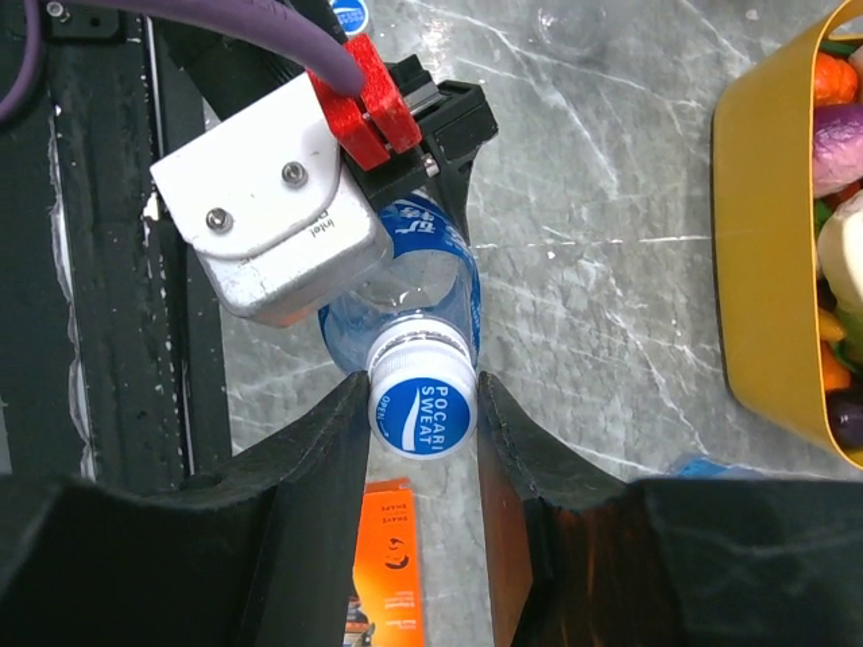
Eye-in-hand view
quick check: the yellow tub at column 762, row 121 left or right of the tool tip right
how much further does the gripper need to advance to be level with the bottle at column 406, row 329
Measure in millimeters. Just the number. 13
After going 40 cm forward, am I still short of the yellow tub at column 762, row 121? no
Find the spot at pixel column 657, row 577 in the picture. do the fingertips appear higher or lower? higher
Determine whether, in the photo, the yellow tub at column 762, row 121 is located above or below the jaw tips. above
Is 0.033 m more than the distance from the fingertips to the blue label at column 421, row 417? yes
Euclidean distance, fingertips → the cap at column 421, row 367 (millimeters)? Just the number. 17
